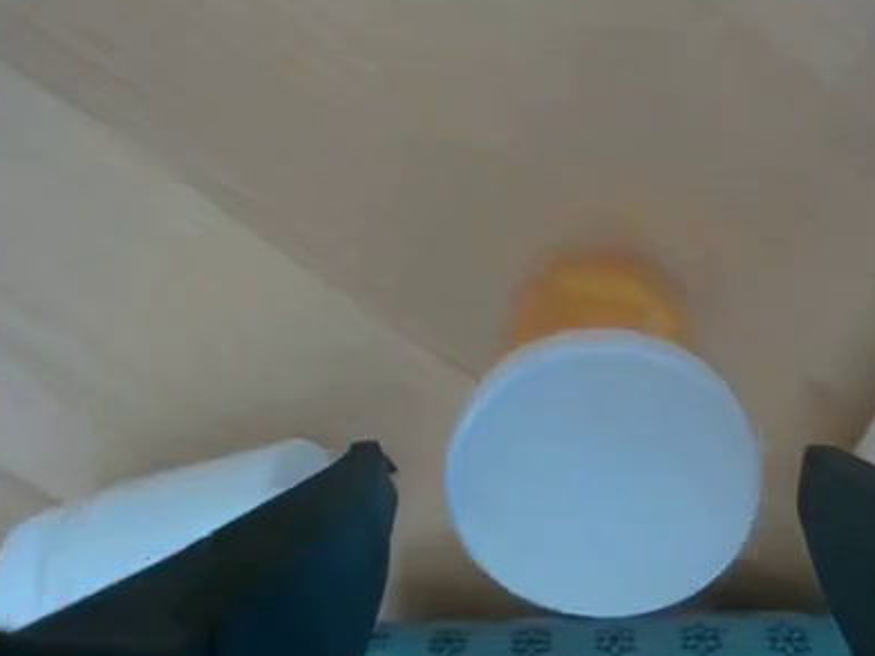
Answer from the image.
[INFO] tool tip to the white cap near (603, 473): 0.010 meters.
